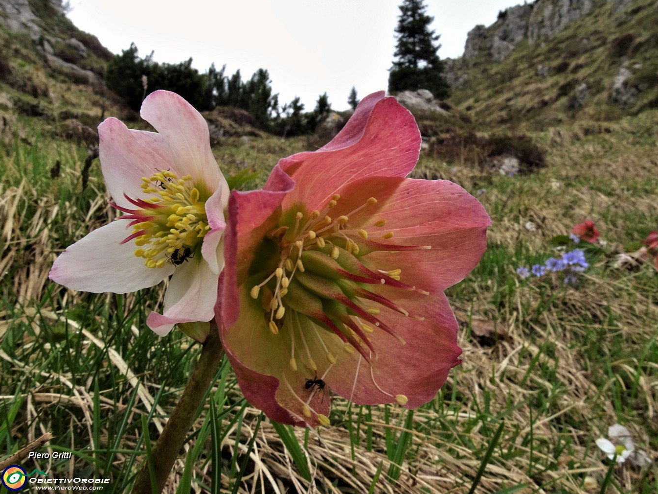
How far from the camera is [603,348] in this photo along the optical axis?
84.6 inches

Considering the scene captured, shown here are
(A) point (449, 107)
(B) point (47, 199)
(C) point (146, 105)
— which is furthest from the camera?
(A) point (449, 107)

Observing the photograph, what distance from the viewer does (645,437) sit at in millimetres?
1618

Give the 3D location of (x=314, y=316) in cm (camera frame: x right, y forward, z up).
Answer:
(-2, 50, -8)

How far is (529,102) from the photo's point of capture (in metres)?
24.5

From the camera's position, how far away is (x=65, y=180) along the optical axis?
232 centimetres

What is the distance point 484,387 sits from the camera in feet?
5.90

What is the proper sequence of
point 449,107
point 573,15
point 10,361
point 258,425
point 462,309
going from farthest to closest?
point 573,15 > point 449,107 > point 462,309 > point 10,361 > point 258,425

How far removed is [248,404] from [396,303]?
666mm

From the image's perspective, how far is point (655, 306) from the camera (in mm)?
2603

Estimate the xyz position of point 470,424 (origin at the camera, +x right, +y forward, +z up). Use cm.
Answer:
(46, 133, -58)

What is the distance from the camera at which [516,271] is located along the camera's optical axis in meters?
2.78

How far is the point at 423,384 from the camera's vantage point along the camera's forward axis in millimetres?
550

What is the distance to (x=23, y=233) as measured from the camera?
193 cm

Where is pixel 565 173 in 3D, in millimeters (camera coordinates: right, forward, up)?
(4077, 7020, 1264)

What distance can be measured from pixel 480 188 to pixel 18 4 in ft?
98.8

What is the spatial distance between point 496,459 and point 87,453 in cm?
108

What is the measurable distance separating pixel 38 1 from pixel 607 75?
1401 inches

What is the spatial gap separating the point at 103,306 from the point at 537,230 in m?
3.98

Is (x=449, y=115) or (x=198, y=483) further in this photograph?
(x=449, y=115)

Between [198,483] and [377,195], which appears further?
[198,483]

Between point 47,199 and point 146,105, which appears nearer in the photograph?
point 146,105

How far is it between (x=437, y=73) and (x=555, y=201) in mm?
25102
